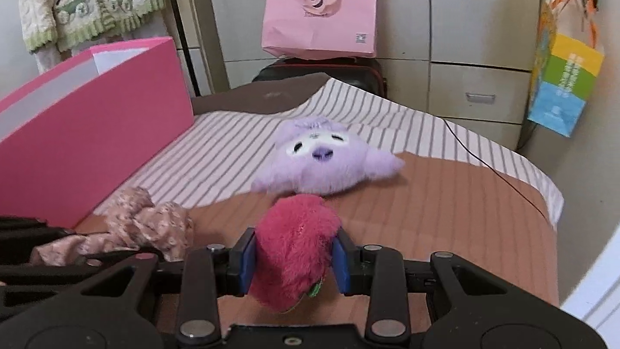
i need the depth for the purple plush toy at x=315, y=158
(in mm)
234 mm

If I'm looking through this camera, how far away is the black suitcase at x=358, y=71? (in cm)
81.3 cm

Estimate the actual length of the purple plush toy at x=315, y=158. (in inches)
3.9 in

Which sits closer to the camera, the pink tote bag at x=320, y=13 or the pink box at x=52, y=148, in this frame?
the pink box

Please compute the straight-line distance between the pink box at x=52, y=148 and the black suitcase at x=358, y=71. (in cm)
73.9 cm

